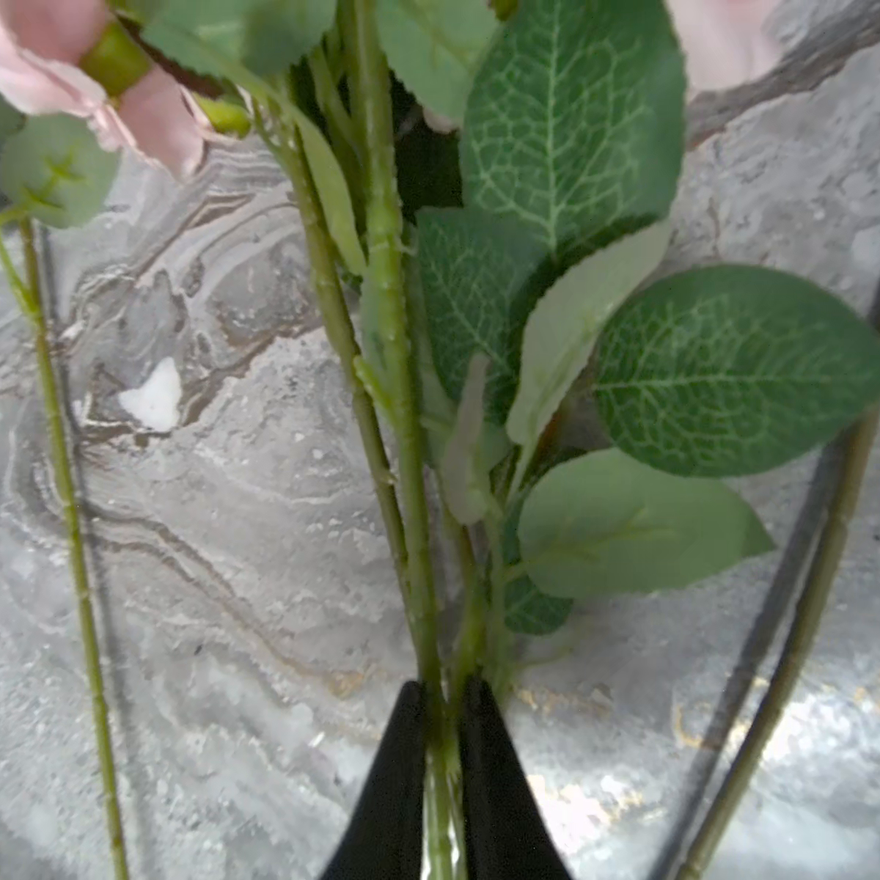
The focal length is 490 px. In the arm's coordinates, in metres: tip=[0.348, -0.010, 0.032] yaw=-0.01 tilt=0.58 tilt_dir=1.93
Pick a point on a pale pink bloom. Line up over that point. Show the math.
Pale pink bloom: at (31, 41)
Where the gripper would land: (451, 712)
Gap right in the image ≈ -0.083 m
Gap up in the image ≈ 0.124 m
Image right, in the arm's axes = (cos(yaw), sin(yaw)) = (cos(-0.01), sin(-0.01)) = (1.000, -0.010)
Image up, in the arm's axes = (-sin(yaw), cos(yaw)) = (0.010, 1.000)
Move = gap right · image right + gap up · image up = -0.083 · (1.000, -0.010) + 0.124 · (0.010, 1.000) = (-0.082, 0.125) m
New position = tip + move = (0.348, -0.010) + (-0.082, 0.125) = (0.266, 0.115) m
Length of the move = √((-0.082)² + 0.125²) = 0.149 m
Lined up to begin with (within 0.02 m)? 0.149 ≥ 0.02, so no
